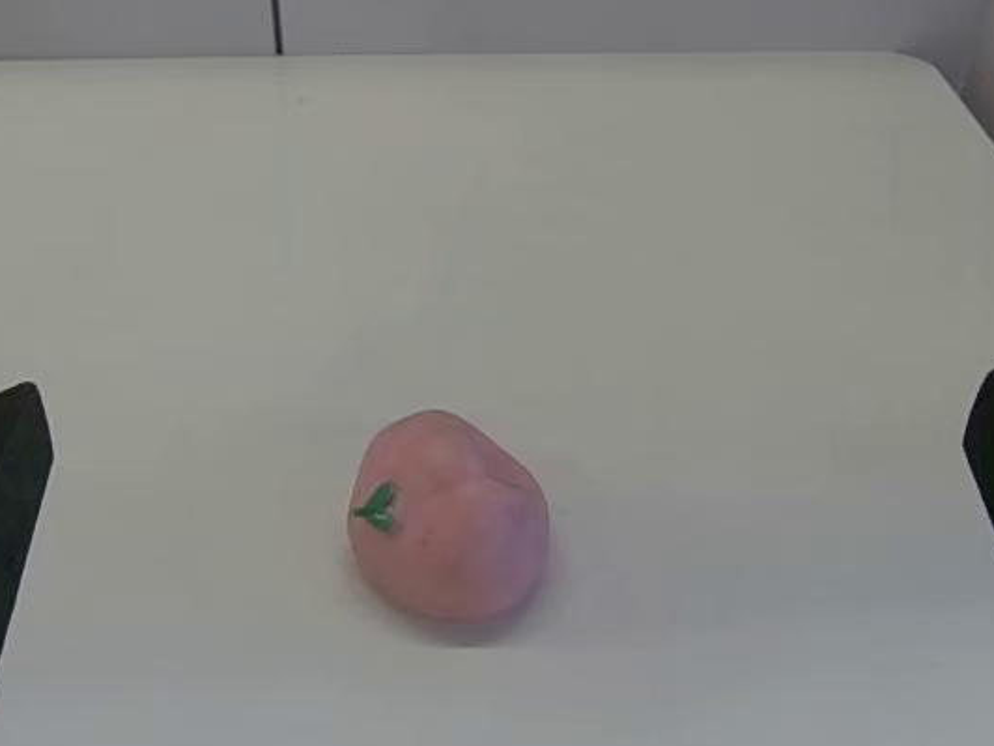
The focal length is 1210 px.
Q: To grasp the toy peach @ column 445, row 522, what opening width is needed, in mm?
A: 54 mm
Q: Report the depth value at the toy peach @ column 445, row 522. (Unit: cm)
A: 31.0 cm
